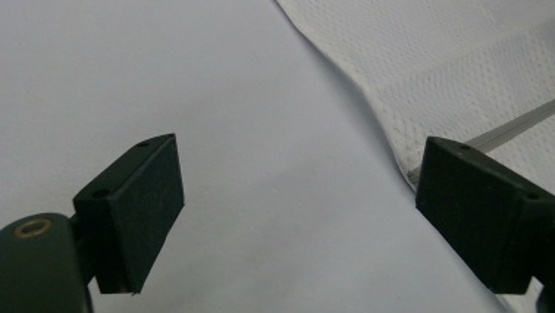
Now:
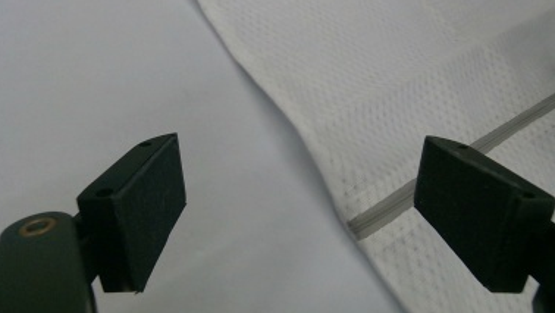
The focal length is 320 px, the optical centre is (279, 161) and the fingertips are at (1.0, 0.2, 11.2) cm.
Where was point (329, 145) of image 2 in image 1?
[390, 104]
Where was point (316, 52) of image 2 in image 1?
[370, 29]
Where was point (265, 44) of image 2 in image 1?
[323, 20]
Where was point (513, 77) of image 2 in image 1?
[554, 61]
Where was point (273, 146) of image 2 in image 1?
[334, 106]
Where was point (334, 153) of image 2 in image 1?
[393, 112]
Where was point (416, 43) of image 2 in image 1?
[461, 27]
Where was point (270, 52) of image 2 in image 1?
[329, 27]
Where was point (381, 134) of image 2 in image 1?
[434, 101]
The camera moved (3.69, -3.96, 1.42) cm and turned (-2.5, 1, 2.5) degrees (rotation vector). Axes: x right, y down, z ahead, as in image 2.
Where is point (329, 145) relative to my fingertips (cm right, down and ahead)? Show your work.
Same point in image 1: (390, 104)
Lens distortion: small
Without the rotation = (390, 104) rotated by (2.5, -1, -2.5) degrees = (382, 85)
Shift in y = 85 − 145 = -60 px
Pixels from centre = 85 − 161 = -76 px
Depth = (focal length × move down − pixels from centre × move ahead) ÷ shift = (320 × (-3.96) − (-76) × 1.42) ÷ (-60) = (-1267.2 − (-107.92)) ÷ (-60) = -1159.28 ÷ (-60) = 19.3 cm
Right of the camera = (x − centre x) × depth ÷ focal length = (329 − 279) × 19.3 ÷ 320 = 3.0 cm
Down from the camera = (y − centre y) × depth ÷ focal length = (145 − 161) × 19.3 ÷ 320 = -1.0 cm
From the fingertips = (right, down, depth) − fingertips = (3.0, -1.0, 19.3) − (1.0, 0.2, 11.2) = (2.0, -1.2, 8.1) cm
Between the fingers? no
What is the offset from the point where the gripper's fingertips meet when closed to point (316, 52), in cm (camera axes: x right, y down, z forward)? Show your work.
Same point in image 1: (370, 29)
Lens distortion: small
Without the rotation = (370, 29) rotated by (2.5, -1, -2.5) degrees = (359, 9)
Shift in x = 359 − 316 = 43 px
Pixels from centre = 359 − 279 = 80 px
Depth = (focal length × move right − pixels from centre × move ahead) ÷ shift = (320 × 3.69 − 80 × 1.42) ÷ 43 = (1180.8 − 113.6) ÷ 43 = 1067.2 ÷ 43 = 24.8 cm
Right of the camera = (x − centre x) × depth ÷ focal length = (316 − 279) × 24.8 ÷ 320 = 2.9 cm
Down from the camera = (y − centre y) × depth ÷ focal length = (52 − 161) × 24.8 ÷ 320 = -8.4 cm
From the fingertips = (right, down, depth) − fingertips = (2.9, -8.4, 24.8) − (1.0, 0.2, 11.2) = (1.9, -8.6, 13.6) cm
Between the fingers? no
